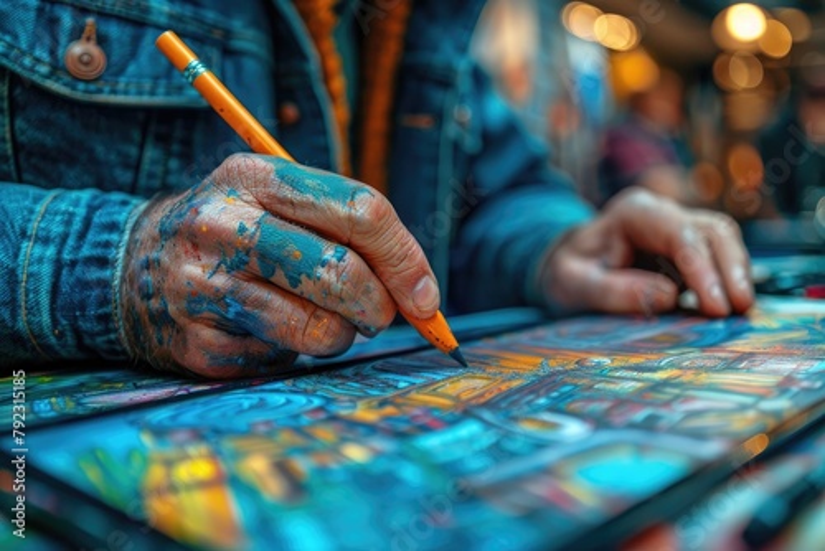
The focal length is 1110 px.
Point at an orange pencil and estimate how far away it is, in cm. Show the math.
Location: (271, 147)
Edge pixels: (162, 35), (466, 365)
Size in the image = √((466 − 162)² + (365 − 35)²) = 449 px
True size ≈ 16.5 cm
Distance from the camera = focal length × true size ÷ size in the image = 1110 × 16.5 ÷ 449 = 40.8 cm
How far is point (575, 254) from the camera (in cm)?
60.1
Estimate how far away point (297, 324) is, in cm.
37.8
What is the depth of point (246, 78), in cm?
53.0
